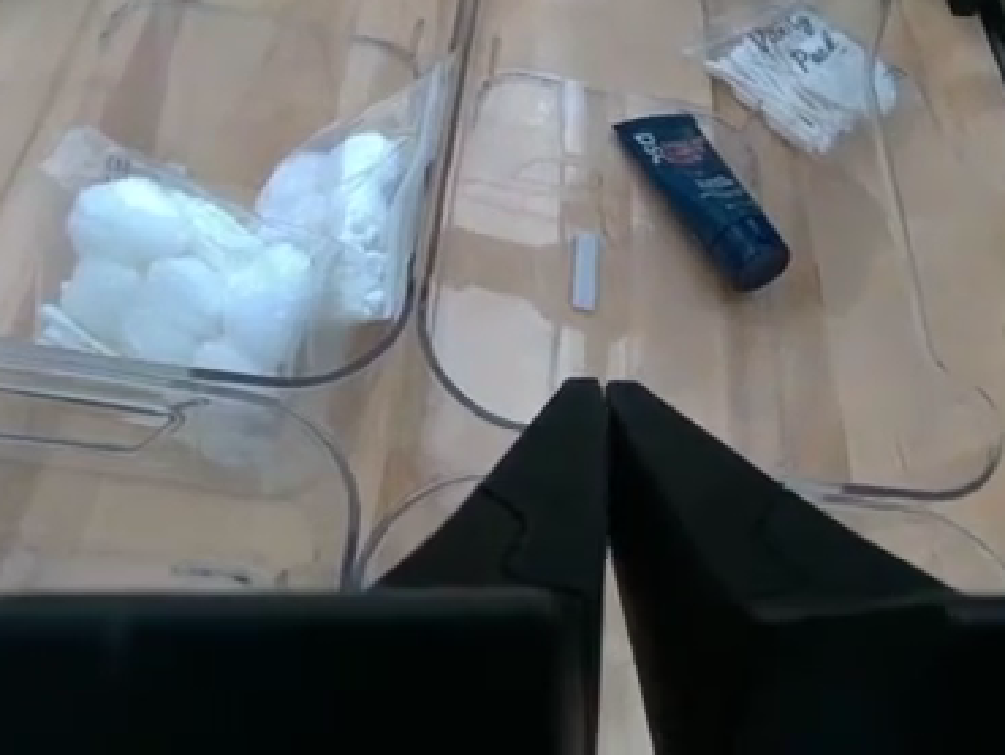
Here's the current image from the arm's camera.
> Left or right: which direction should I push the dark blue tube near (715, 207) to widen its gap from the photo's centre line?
right
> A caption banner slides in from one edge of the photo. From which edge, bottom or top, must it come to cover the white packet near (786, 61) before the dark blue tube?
top
